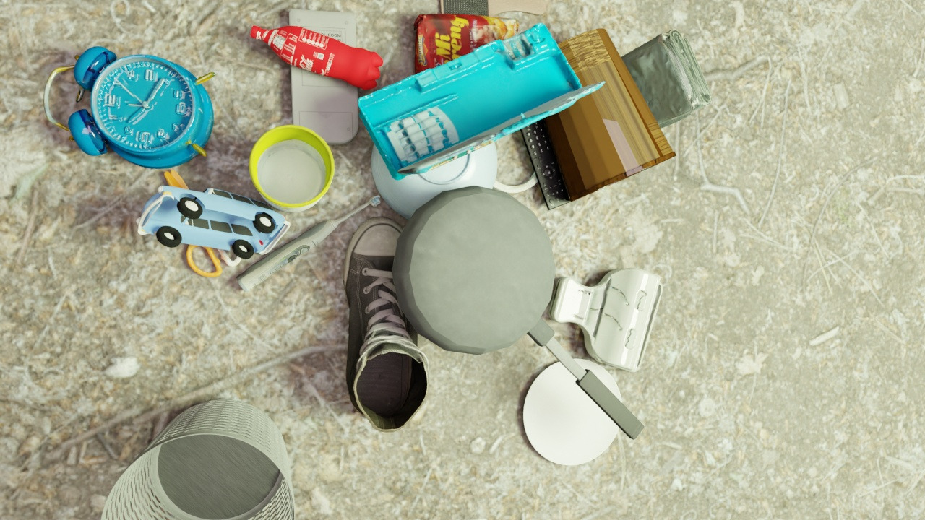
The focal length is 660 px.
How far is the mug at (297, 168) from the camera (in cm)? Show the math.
Edges: (291, 125), (291, 212)
True size ≈ 9.3 cm
Size in pixels = 212 − 125 = 87 px
Depth = focal length × true size ÷ size in pixels = 660 × 9.3 ÷ 87 = 70.6 cm
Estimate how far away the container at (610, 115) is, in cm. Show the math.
Edges: (564, 41), (625, 178)
True size ≈ 17.9 cm
Size in pixels = √((625 − 564)² + (178 − 41)²) = 150 px
Depth = focal length × true size ÷ size in pixels = 660 × 17.9 ÷ 150 = 78.8 cm
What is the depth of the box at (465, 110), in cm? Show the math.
Edges: (372, 141), (565, 57)
True size ≈ 21.7 cm
Size in pixels = √((565 − 372)² + (141 − 57)²) = 210 px
Depth = focal length × true size ÷ size in pixels = 660 × 21.7 ÷ 210 = 68.2 cm
